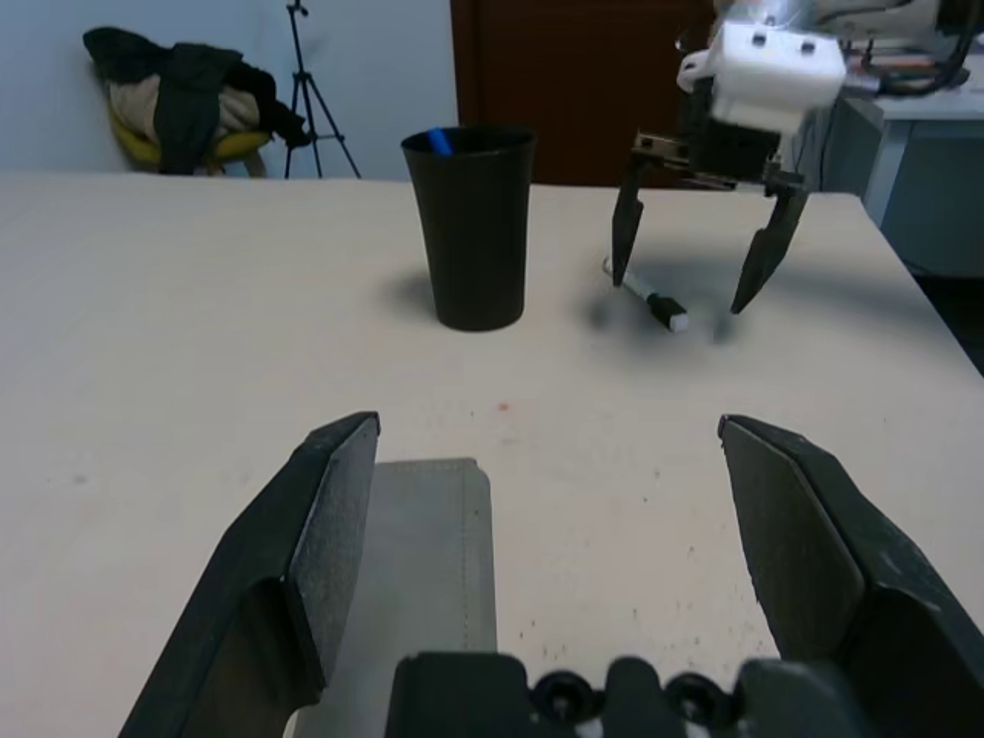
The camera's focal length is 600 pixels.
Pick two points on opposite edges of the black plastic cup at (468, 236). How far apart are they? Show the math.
Actual size ≈ 13.1 cm
Edge pixels: (468, 128), (468, 329)
Size in the image = 329 − 128 = 201 px
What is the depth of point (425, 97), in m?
2.121
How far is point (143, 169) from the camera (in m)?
1.622
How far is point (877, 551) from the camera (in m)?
0.076
